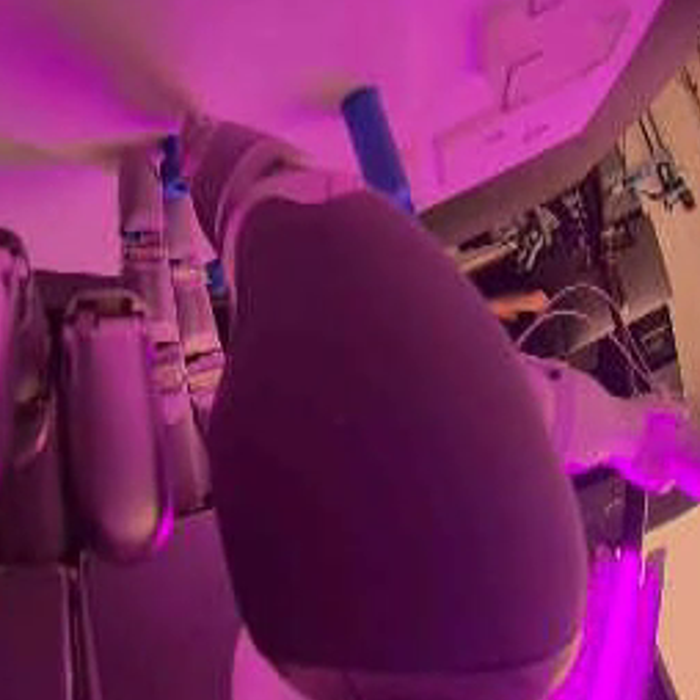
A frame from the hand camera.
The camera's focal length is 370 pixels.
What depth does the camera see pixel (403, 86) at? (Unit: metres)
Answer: 0.153 m
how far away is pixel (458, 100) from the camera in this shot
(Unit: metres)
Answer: 0.184 m
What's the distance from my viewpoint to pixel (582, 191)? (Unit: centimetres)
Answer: 69.2 cm
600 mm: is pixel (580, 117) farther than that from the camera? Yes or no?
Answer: No
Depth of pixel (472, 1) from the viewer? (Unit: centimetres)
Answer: 11.4 cm
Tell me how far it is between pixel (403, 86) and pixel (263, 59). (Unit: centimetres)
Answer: 7.5 cm
